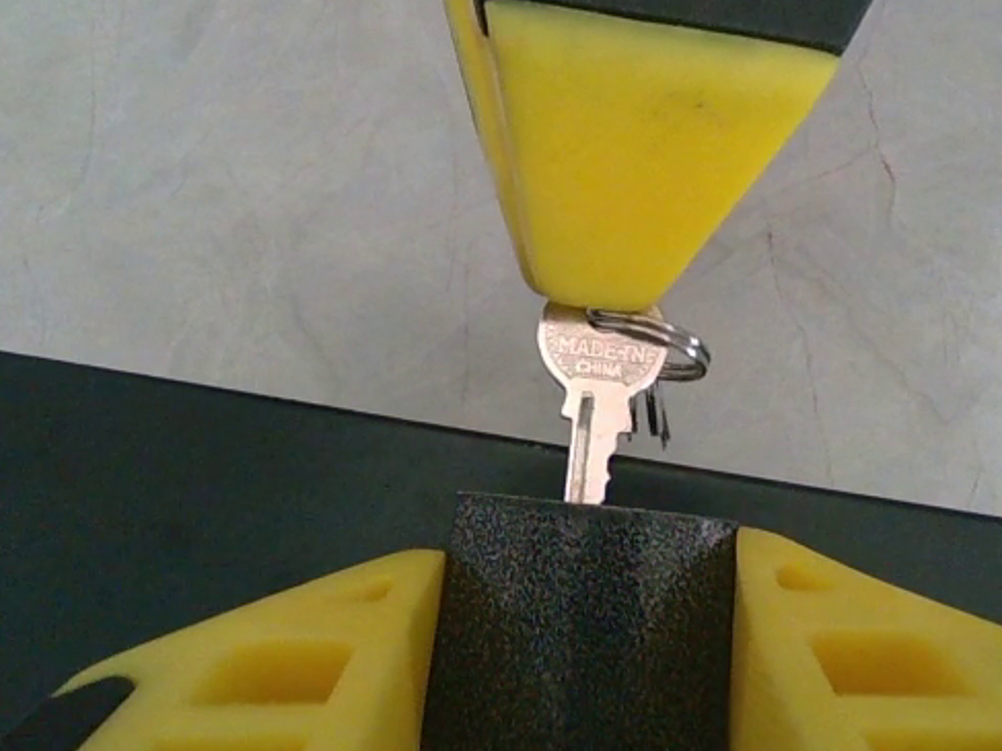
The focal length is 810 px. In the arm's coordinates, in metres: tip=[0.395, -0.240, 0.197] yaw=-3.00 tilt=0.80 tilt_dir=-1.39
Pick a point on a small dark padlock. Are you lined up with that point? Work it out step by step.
Small dark padlock: at (583, 642)
Spot straight below the gripper: (577, 590)
Error right in the image ≈ 0.000 m
Error up in the image ≈ -0.005 m
Image right, in the arm's axes = (cos(yaw), sin(yaw)) = (cos(-3.00), sin(-3.00)) = (-0.990, -0.141)
Image up, in the arm's axes = (-sin(yaw), cos(yaw)) = (0.141, -0.990)
Move = error right × image right + error up × image up = 0.000 × (-0.990, -0.141) + (-0.005) × (0.141, -0.990) = (-0.001, 0.005) m
Target = tip + move = (0.395, -0.240) + (-0.001, 0.005) = (0.394, -0.235) m
Length of the move = √((-0.001)² + 0.005²) = 0.005 m
Lined up (within 0.02 m)? 0.005 < 0.02, so yes
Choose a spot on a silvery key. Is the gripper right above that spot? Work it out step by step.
Silvery key: at (595, 375)
Spot straight below the gripper: (577, 590)
Error right in the image ≈ 0.003 m
Error up in the image ≈ 0.025 m
Image right, in the arm's axes = (cos(yaw), sin(yaw)) = (cos(-3.00), sin(-3.00)) = (-0.990, -0.141)
Image up, in the arm's axes = (-sin(yaw), cos(yaw)) = (0.141, -0.990)
Move = error right × image right + error up × image up = 0.003 × (-0.990, -0.141) + 0.025 × (0.141, -0.990) = (0.001, -0.025) m
Target = tip + move = (0.395, -0.240) + (0.001, -0.025) = (0.396, -0.265) m
Length of the move = √(0.001² + (-0.025)²) = 0.025 m
Lined up (within 0.02 m)? 0.025 ≥ 0.02, so no
